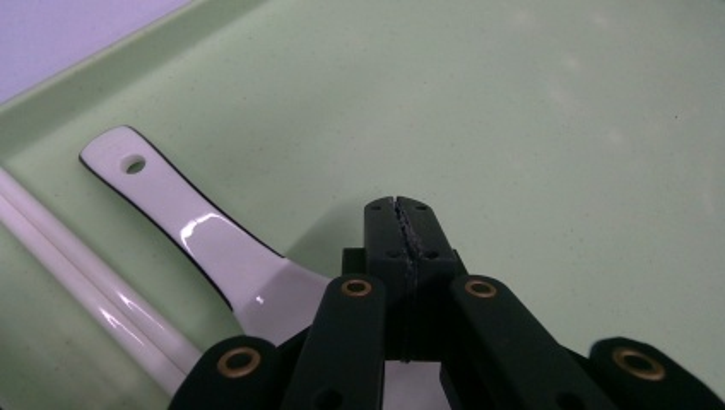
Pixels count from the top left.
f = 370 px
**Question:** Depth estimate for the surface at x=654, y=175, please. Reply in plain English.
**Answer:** Its depth is about 16.4 cm.

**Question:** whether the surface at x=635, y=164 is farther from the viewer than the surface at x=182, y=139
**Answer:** Yep.

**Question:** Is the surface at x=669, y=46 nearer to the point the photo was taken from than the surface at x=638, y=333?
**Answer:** Nope.

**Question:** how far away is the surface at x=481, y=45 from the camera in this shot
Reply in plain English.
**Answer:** It's about 17.3 cm away.

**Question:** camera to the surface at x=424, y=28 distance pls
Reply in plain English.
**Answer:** 16.9 cm.

